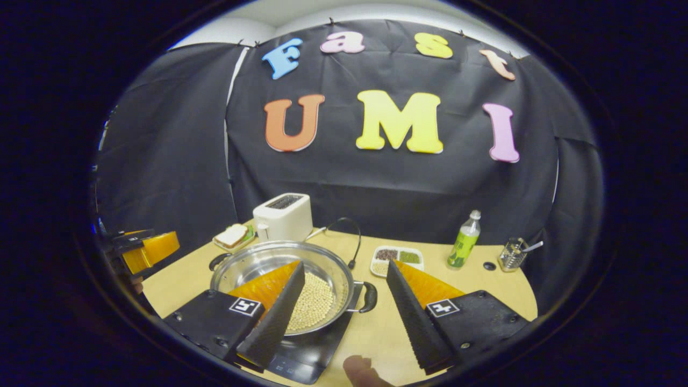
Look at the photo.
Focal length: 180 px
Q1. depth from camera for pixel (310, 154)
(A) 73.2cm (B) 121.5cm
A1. (A) 73.2cm

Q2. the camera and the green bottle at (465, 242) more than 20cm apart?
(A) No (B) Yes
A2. (B) Yes

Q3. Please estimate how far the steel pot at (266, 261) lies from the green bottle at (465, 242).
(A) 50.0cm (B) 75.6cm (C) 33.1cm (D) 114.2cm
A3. (A) 50.0cm

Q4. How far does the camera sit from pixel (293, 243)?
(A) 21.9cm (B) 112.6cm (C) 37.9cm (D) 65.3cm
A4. (C) 37.9cm

